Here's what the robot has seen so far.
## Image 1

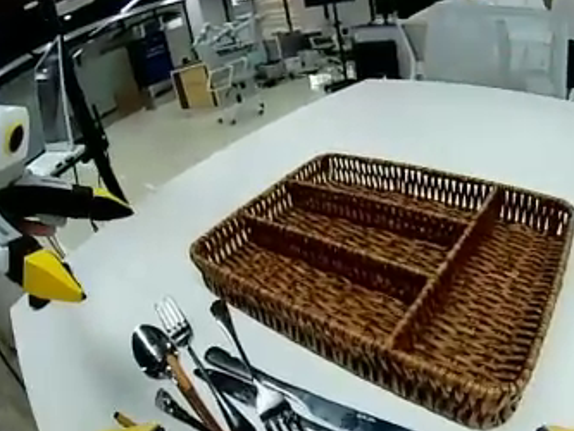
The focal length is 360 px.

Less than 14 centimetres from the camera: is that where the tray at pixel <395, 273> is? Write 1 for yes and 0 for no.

0

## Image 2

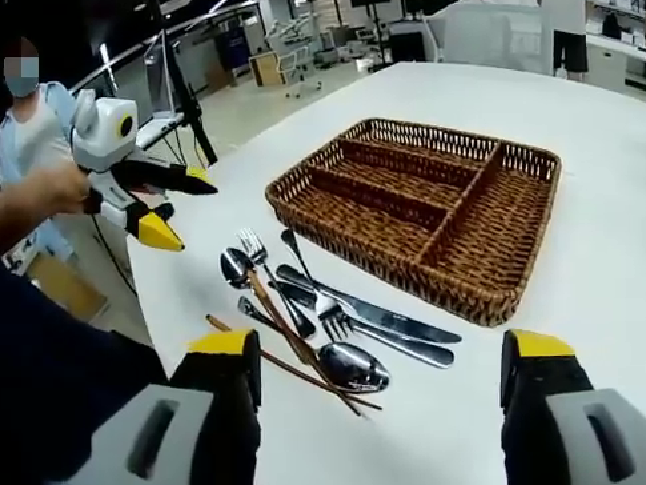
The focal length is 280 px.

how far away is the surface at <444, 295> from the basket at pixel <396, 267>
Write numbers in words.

Five centimetres

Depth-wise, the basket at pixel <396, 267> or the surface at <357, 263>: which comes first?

The basket at pixel <396, 267>

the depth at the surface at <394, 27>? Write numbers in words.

Three hundred twelve centimetres

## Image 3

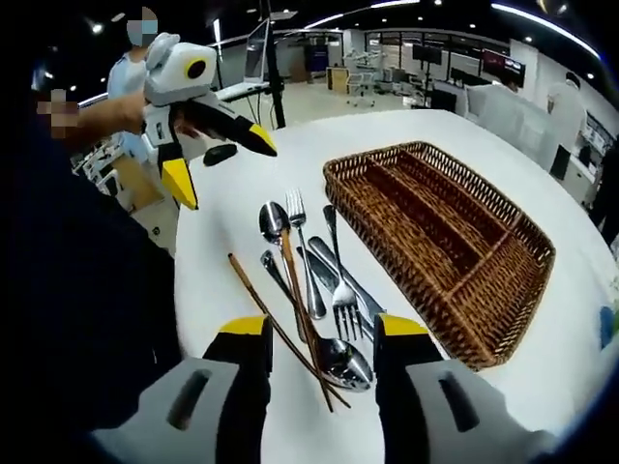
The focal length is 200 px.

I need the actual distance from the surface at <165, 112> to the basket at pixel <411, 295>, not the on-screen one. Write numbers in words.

Thirty-two centimetres

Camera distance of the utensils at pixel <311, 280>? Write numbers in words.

Twenty-three centimetres

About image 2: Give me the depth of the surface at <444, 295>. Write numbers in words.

Twenty-three centimetres

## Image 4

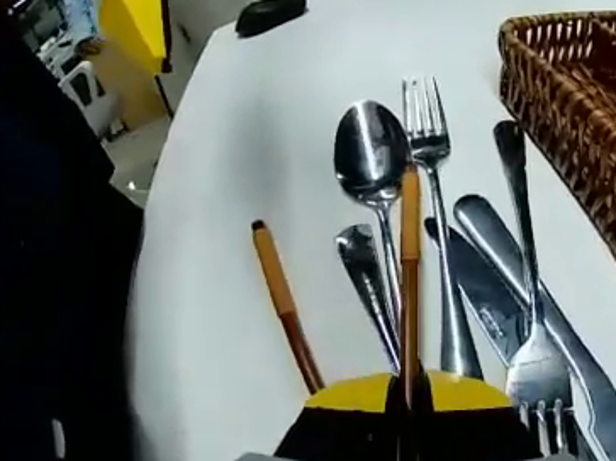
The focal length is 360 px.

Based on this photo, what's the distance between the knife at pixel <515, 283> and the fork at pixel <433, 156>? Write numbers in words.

Nine centimetres

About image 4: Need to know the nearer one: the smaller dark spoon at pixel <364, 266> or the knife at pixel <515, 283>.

The knife

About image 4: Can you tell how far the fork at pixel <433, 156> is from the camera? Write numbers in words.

Nineteen centimetres

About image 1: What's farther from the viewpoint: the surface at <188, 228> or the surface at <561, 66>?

The surface at <561, 66>

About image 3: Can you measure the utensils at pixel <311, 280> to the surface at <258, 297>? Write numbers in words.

Seven centimetres

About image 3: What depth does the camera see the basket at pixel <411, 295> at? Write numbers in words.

Nineteen centimetres

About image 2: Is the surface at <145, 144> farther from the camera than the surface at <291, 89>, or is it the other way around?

The surface at <291, 89>

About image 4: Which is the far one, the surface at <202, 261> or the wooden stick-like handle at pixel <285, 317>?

The surface at <202, 261>

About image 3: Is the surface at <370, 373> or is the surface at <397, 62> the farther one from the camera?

The surface at <397, 62>

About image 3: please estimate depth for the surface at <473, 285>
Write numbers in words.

Nineteen centimetres

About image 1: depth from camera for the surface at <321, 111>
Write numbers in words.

Ninety-two centimetres

